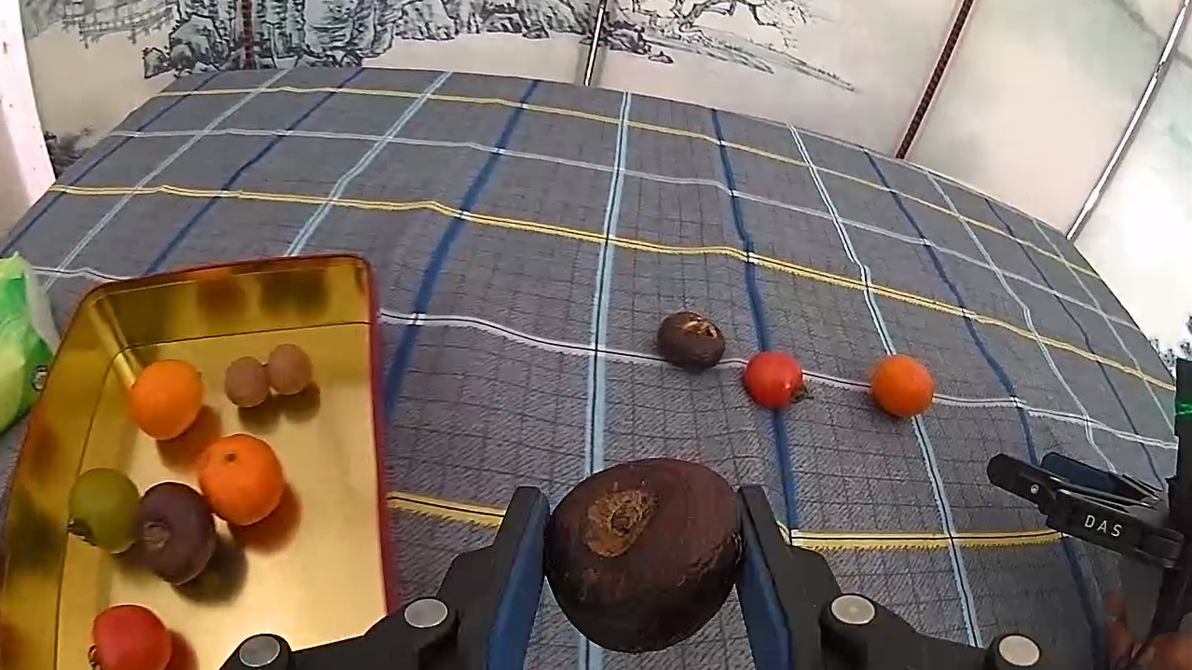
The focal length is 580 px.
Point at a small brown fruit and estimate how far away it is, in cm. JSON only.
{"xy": [690, 339], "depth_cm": 31.2}
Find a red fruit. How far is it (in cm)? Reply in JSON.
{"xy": [774, 378], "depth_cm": 30.0}
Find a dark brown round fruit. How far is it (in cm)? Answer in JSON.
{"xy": [642, 554], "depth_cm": 9.7}
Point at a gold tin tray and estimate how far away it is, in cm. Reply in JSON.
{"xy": [336, 283], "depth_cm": 26.1}
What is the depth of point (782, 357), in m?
0.308
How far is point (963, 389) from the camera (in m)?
0.369
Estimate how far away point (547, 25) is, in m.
0.660
